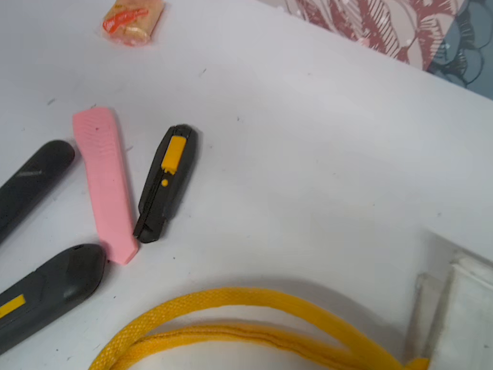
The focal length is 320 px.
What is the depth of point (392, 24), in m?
0.400
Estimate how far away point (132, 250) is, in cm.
23.4
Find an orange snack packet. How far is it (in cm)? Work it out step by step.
Position in the image: (129, 23)
Edge pixels: (111, 8), (154, 26)
Size in pixels = sqrt((154 - 111)^2 + (26 - 8)^2) = 47 px
Actual size ≈ 5.0 cm
Depth = focal length * actual size / size in pixels = 320 * 5.0 / 47 = 34.0 cm
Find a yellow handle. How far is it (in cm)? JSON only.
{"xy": [365, 361], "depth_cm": 20.3}
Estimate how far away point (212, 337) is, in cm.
21.0
